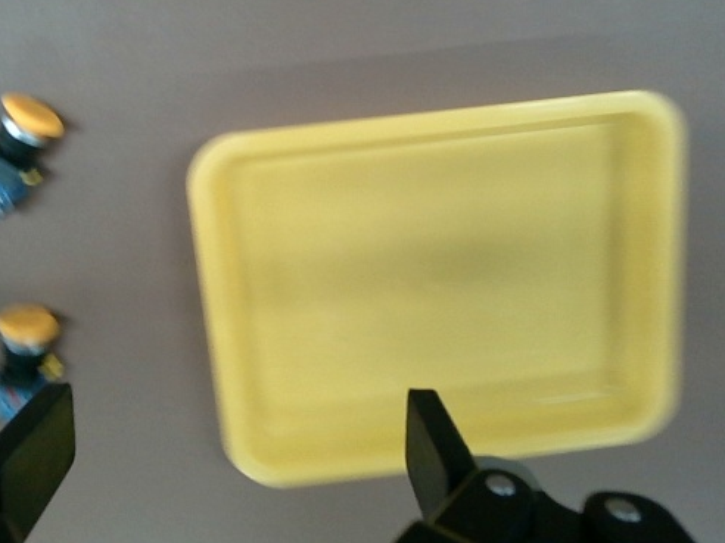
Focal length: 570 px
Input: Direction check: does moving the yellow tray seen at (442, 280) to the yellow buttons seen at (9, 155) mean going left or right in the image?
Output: left
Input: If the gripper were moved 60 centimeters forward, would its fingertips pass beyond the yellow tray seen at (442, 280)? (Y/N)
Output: Y
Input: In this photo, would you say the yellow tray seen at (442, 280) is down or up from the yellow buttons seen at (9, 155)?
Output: down
